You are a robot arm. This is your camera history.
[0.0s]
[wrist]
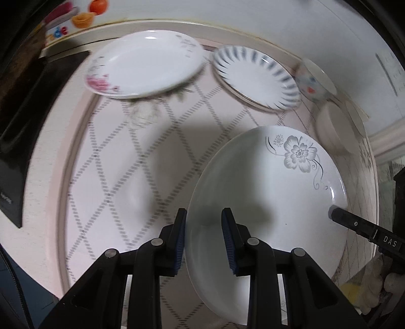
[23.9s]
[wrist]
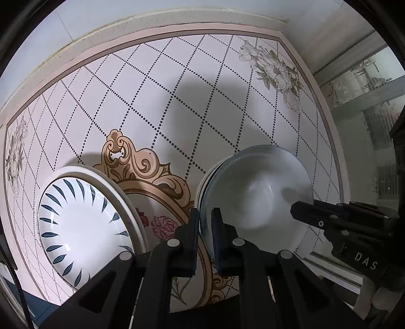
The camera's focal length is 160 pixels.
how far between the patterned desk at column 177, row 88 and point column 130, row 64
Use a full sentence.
The distance separating the patterned desk at column 177, row 88 and point column 130, row 64 is roughly 10.1 cm.
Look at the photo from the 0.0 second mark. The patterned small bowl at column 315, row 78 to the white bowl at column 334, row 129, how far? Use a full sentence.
In the real scene, the patterned small bowl at column 315, row 78 and the white bowl at column 334, row 129 are separated by 11.7 cm, point to point.
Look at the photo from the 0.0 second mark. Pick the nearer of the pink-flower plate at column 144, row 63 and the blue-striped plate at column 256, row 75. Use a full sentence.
Of the pink-flower plate at column 144, row 63 and the blue-striped plate at column 256, row 75, the camera is closer to the pink-flower plate.
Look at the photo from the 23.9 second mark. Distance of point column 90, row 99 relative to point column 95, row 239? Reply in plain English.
Straight-line distance, point column 95, row 239 to point column 90, row 99: 20.9 cm.
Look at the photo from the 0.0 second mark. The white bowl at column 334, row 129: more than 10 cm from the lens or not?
yes
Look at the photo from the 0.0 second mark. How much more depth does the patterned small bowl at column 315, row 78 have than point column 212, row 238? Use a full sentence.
The range offset of the patterned small bowl at column 315, row 78 beyond point column 212, row 238 is 10.5 cm.
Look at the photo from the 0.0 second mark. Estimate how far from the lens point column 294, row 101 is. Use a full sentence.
The distance from the camera to point column 294, row 101 is 21.8 cm.
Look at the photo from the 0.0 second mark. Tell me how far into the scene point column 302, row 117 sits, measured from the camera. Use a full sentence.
Seen from the camera, point column 302, row 117 lies at a depth of 24.9 cm.
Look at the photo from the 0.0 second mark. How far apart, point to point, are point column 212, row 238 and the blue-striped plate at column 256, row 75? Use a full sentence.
Measured in 3D, the distance from point column 212, row 238 to the blue-striped plate at column 256, row 75 is 28.8 cm.
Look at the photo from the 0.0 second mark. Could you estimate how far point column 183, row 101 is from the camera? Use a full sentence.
From the lens, point column 183, row 101 is about 19.4 cm away.
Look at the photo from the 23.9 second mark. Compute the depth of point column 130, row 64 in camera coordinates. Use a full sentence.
The z-distance from the camera to point column 130, row 64 is 19.1 cm.
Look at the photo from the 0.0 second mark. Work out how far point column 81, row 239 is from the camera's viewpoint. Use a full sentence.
Measured from the camera, point column 81, row 239 is 12.9 cm away.
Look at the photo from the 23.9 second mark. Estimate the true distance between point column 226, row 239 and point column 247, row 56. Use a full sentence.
In the real scene, point column 226, row 239 and point column 247, row 56 are separated by 30.1 cm, point to point.
